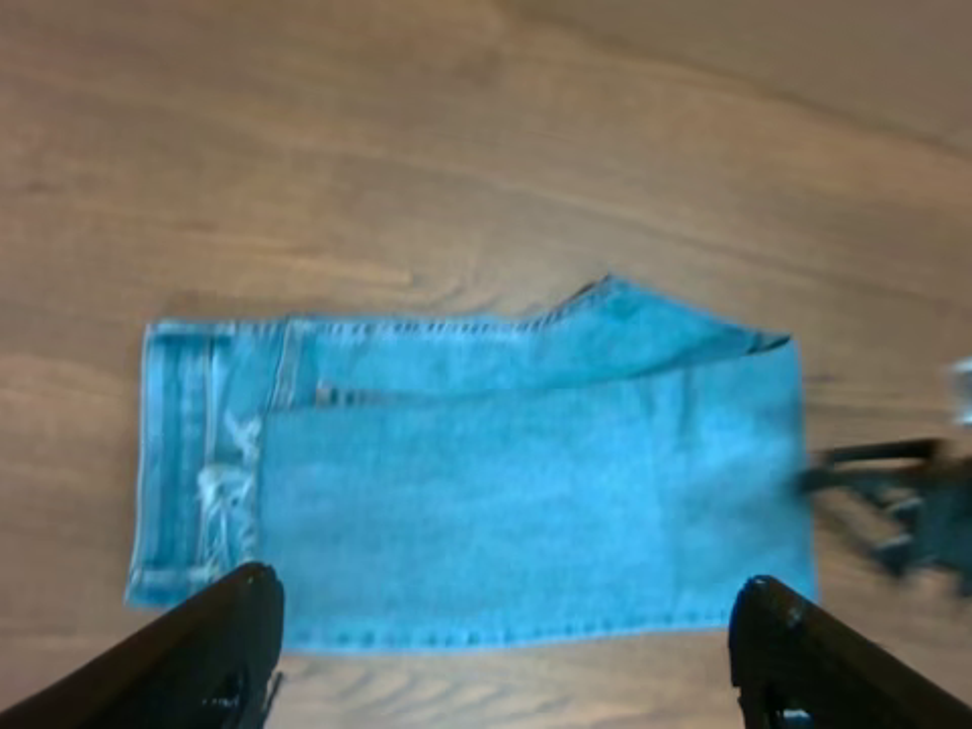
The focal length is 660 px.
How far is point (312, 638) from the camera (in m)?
0.45
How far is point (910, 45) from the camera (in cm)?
52.2
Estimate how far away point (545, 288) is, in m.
0.53
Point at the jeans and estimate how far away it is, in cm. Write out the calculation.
Pixel: (503, 482)
Edge pixels: (137, 498), (803, 440)
Span in pixels = sqrt((803 - 137)^2 + (498 - 440)^2) = 669 px
Real span ≈ 49.3 cm
Distance = focal length * real span / span in pixels = 660 * 49.3 / 669 = 48.6 cm
